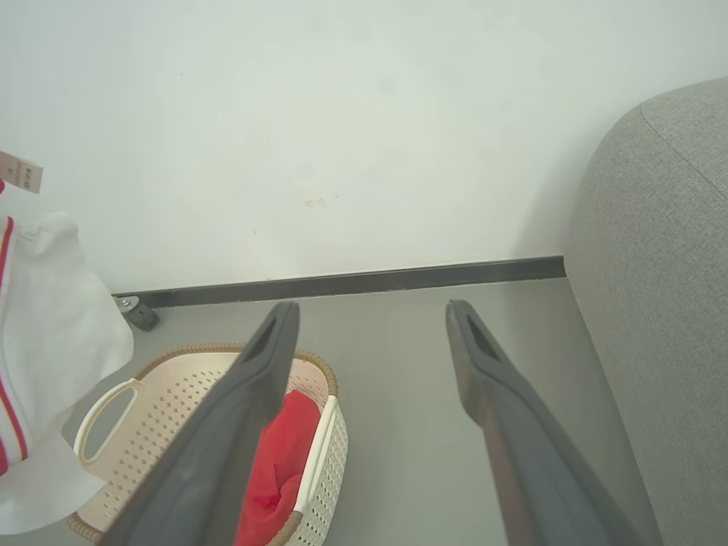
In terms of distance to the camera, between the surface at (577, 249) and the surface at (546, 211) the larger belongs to the surface at (546, 211).
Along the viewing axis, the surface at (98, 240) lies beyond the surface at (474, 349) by 67.4cm.
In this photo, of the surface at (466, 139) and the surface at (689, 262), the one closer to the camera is the surface at (689, 262).
